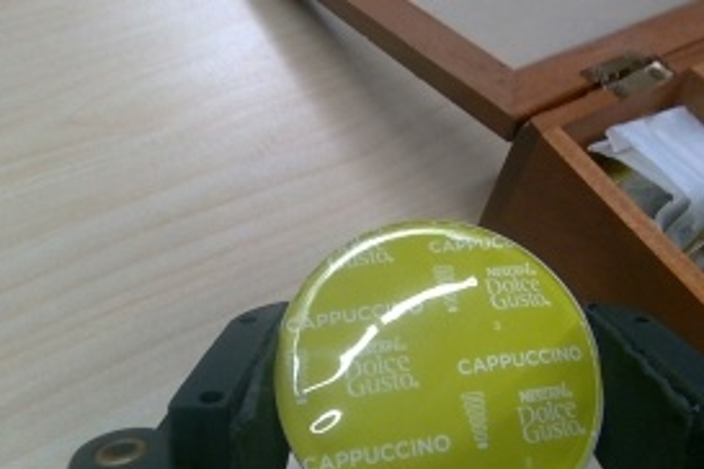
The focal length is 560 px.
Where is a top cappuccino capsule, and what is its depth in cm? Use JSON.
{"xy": [439, 367], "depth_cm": 8.3}
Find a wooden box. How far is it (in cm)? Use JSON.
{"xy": [560, 210], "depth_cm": 15.0}
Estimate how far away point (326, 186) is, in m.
0.190
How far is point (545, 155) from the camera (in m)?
0.145
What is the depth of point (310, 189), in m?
0.189
